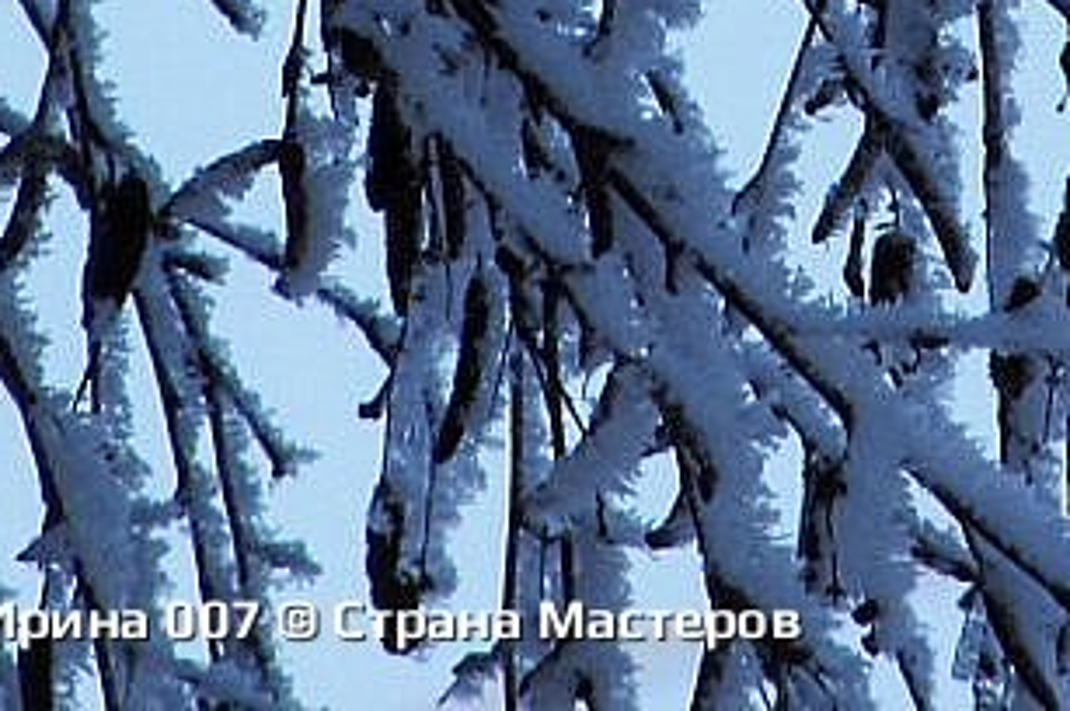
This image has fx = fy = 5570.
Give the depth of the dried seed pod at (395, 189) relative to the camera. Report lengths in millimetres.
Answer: 732 millimetres or so.
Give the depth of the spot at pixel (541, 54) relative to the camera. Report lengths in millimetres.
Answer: 705 millimetres or so.
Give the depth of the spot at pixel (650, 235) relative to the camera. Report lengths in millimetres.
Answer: 723 millimetres or so.
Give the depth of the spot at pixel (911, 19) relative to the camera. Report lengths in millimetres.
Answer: 814 millimetres or so.
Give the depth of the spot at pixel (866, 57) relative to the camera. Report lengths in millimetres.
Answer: 810 millimetres or so.
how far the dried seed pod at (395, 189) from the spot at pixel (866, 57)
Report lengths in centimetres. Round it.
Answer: About 10 centimetres apart.
